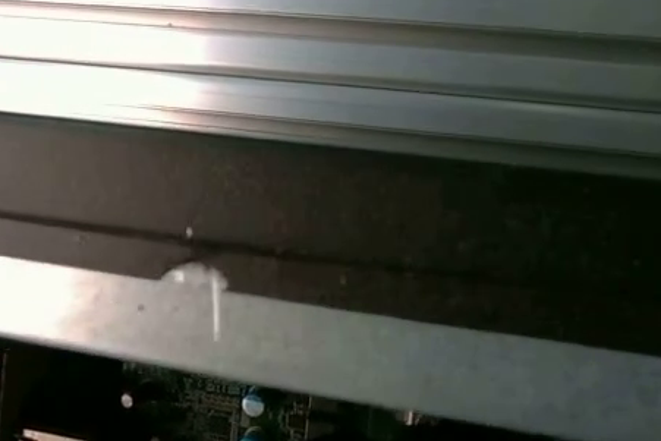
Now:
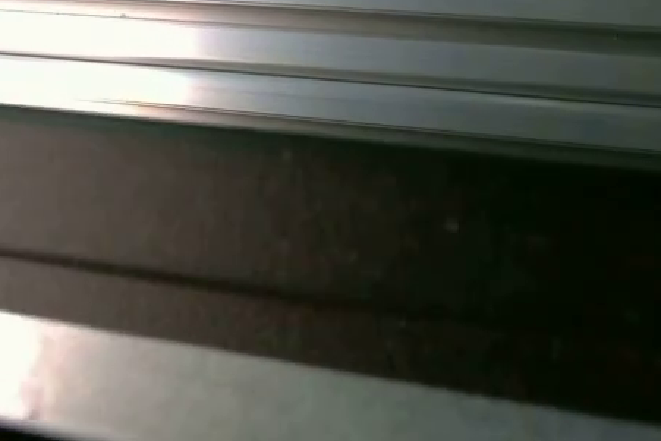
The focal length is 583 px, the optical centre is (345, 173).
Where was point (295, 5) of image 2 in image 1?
[310, 14]
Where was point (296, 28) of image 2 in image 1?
[313, 36]
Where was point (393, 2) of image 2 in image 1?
[403, 10]
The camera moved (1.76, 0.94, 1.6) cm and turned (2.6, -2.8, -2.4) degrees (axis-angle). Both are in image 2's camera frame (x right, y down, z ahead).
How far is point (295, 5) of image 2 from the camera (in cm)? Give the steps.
Match in image 1: (310, 14)
Lens distortion: small
Without the rotation = (310, 14) rotated by (-2.6, 2.8, 2.4) degrees = (345, 42)
Parallax in x = 345 - 295 = 50 px
Pixels from centre = 345 - 345 = 0 px
Depth = (focal length × move right - pixels from centre × move ahead) / parallax = (583 × 1.76 - 0 × 1.6) / 50 = (1026.08 - 0) / 50 = 1026.08 / 50 = 20.5 cm
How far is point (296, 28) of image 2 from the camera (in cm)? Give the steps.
Match in image 1: (313, 36)
Lens distortion: small
Without the rotation = (313, 36) rotated by (-2.6, 2.8, 2.4) degrees = (347, 63)
Parallax in x = 347 - 296 = 51 px
Pixels from centre = 347 - 345 = 2 px
Depth = (focal length × move right - pixels from centre × move ahead) / parallax = (583 × 1.76 - 2 × 1.6) / 51 = (1026.08 - 3.2) / 51 = 1022.88 / 51 = 20.1 cm
